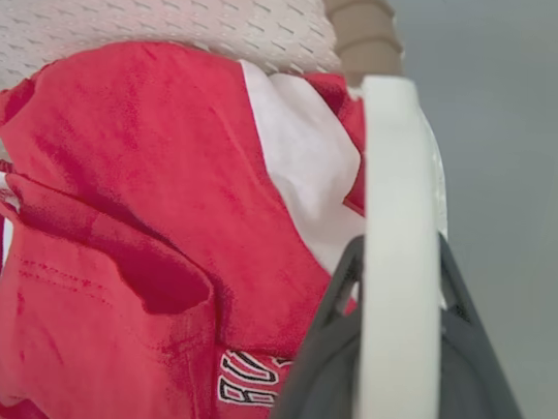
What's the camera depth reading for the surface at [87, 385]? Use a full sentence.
As far as I can tell, the surface at [87, 385] is 7.8 inches from the camera.
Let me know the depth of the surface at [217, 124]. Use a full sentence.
As far as I can tell, the surface at [217, 124] is 6.9 inches from the camera.
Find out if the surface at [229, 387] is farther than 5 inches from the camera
Yes
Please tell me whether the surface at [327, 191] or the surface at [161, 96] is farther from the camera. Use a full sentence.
Of the surface at [327, 191] and the surface at [161, 96], the one sitting further away is the surface at [161, 96].
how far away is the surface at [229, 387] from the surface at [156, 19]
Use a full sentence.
The vector from the surface at [156, 19] to the surface at [229, 387] has a length of 5.1 inches.
